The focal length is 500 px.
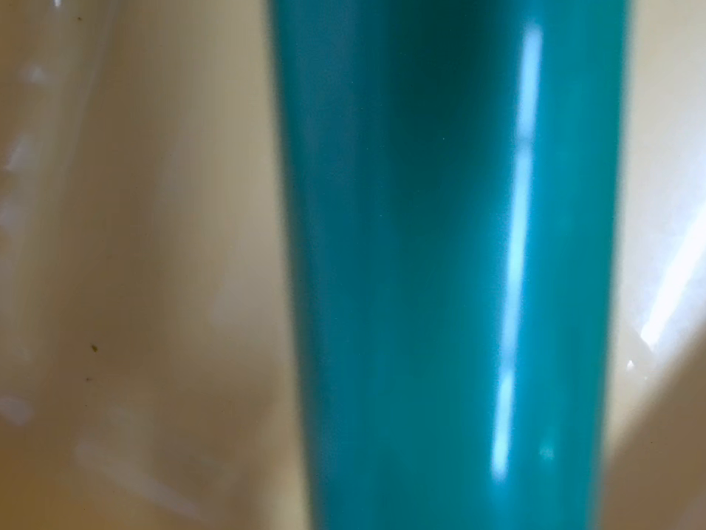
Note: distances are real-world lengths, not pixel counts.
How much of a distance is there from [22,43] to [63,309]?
2.43 inches

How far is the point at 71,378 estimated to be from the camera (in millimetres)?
157

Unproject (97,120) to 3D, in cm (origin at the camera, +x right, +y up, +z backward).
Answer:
(-5.8, 3.3, -13.2)

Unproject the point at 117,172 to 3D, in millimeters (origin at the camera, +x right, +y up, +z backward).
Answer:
(-55, 22, -135)

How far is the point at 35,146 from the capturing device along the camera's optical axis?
135 mm

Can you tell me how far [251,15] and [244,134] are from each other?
25 millimetres

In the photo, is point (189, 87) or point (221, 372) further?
point (221, 372)

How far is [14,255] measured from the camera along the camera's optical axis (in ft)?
0.478

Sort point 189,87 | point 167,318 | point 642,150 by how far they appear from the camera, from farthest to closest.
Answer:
point 167,318 → point 189,87 → point 642,150

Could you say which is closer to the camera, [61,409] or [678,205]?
[678,205]

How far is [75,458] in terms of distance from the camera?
16.1 cm

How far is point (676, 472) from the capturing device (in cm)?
12.7

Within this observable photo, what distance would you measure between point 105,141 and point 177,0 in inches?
1.44

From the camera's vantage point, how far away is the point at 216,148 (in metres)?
0.128

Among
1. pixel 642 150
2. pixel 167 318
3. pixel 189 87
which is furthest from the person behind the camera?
pixel 167 318

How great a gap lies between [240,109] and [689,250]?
11.4 centimetres

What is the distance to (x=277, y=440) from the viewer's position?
0.151m

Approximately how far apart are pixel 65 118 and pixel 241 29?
47 millimetres

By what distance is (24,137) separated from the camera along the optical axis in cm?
13.4

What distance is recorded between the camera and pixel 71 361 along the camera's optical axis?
15.5 cm

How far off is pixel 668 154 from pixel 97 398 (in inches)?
6.37

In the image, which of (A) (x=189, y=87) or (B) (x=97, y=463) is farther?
(B) (x=97, y=463)

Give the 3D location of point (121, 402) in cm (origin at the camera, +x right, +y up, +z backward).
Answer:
(-6.1, -3.5, -15.6)
